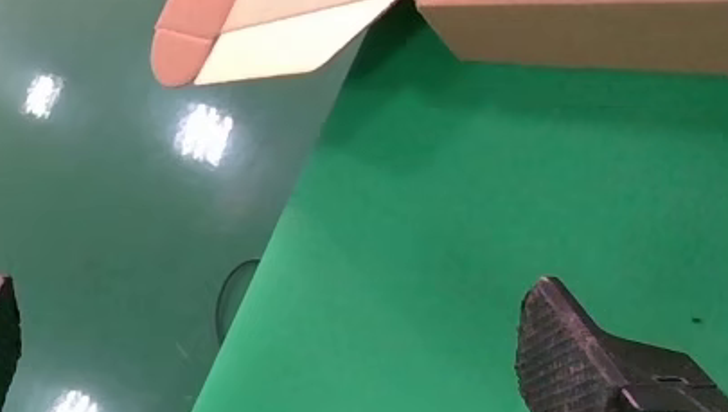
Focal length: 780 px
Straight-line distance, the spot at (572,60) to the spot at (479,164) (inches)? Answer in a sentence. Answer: The distance is about 2.3 inches.
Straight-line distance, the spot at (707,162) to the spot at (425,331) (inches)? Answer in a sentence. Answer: The distance is about 5.0 inches.
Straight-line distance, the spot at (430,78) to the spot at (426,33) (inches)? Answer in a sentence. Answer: The distance is about 1.1 inches.
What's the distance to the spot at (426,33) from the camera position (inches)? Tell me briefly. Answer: 16.4 inches, roughly.
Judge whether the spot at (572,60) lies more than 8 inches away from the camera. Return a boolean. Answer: true
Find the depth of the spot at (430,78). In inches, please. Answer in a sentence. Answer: The spot at (430,78) sits about 15.9 inches away.
